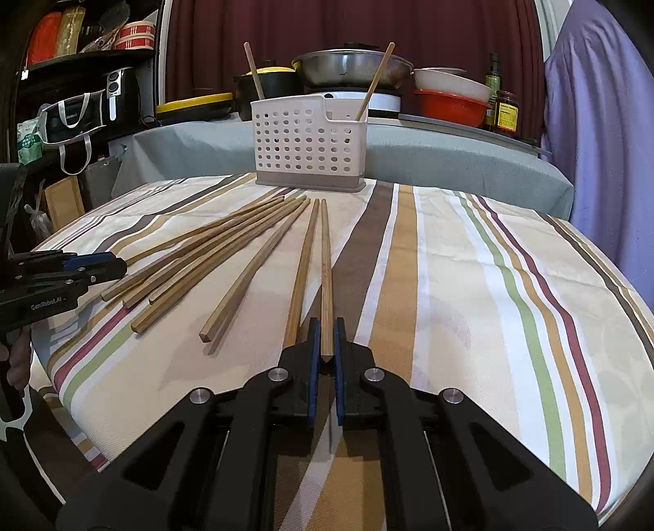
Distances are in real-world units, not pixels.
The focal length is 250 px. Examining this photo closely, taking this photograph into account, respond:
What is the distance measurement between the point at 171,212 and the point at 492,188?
58.2 centimetres

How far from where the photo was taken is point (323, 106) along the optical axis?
0.30 meters

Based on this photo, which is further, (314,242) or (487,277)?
(314,242)

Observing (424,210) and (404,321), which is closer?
(404,321)

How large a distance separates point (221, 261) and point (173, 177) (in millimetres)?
670

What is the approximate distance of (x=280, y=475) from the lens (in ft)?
0.22

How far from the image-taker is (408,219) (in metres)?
0.27

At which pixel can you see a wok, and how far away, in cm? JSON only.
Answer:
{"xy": [352, 68], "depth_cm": 43.9}

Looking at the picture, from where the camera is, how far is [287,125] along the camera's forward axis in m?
0.34

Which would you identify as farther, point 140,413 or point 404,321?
point 404,321

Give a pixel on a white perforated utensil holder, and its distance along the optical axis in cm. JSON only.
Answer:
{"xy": [307, 141], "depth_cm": 34.2}

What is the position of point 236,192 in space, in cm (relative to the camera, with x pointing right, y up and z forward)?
(-14.5, 11.3, 37.2)

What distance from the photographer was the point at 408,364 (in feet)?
0.38

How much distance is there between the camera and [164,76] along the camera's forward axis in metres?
0.81

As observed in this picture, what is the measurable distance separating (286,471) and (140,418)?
0.07 meters

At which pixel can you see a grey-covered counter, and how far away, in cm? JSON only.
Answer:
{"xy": [450, 151], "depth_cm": 41.8}

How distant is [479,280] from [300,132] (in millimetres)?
308

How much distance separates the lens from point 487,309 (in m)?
0.14

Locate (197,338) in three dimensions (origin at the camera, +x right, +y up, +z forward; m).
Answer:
(-0.073, -0.043, 0.125)

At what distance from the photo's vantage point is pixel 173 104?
1.924ft
